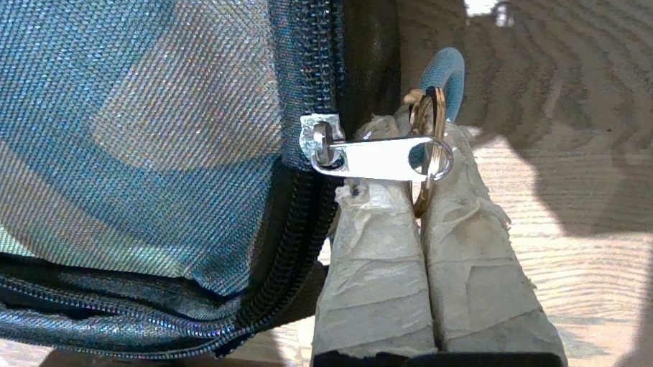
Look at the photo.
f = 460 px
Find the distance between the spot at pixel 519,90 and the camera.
Approximately 253 mm.
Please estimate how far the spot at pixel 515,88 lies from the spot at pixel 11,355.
Best guess: 551 mm.
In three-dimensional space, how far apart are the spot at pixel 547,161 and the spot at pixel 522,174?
17 mm
